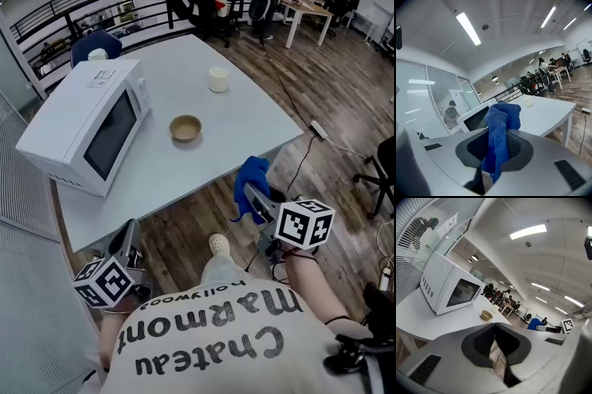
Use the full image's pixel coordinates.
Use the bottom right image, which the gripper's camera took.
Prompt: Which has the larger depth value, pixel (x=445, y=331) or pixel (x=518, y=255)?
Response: pixel (x=518, y=255)

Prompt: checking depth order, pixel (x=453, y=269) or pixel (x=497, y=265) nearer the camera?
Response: pixel (x=453, y=269)

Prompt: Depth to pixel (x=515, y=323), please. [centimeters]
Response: around 338.7 centimetres

